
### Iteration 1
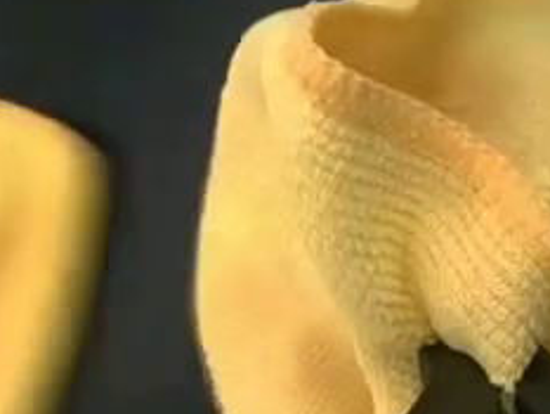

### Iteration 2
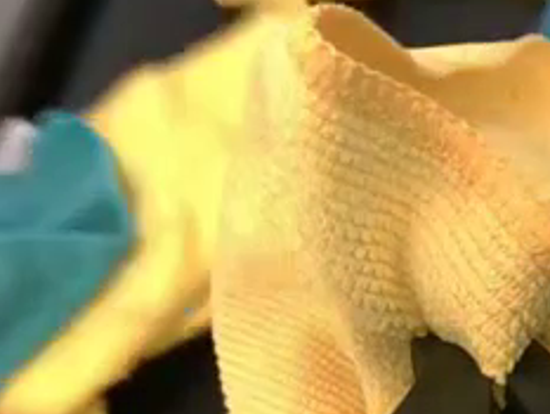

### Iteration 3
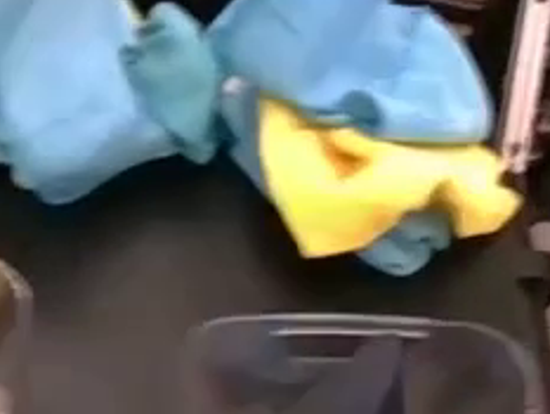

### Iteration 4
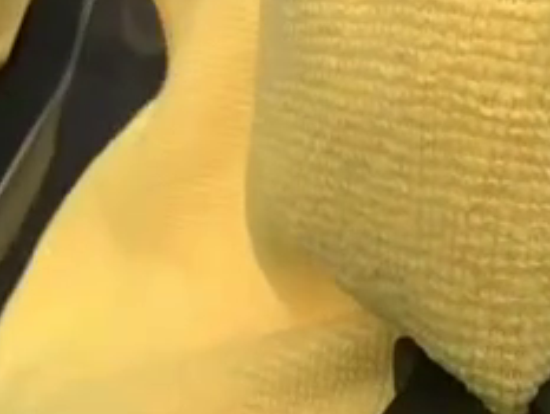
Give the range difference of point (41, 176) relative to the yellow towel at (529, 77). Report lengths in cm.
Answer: 29
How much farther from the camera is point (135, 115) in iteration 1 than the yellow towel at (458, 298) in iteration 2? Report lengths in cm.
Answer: 16
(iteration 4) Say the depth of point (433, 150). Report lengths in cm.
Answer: 8
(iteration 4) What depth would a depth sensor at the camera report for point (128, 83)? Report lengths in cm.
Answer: 39
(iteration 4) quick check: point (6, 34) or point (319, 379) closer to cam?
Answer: point (319, 379)
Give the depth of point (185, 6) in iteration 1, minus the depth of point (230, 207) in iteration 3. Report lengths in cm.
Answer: -26
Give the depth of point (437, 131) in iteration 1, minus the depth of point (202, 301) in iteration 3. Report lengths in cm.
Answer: -37
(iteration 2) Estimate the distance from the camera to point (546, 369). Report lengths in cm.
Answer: 9
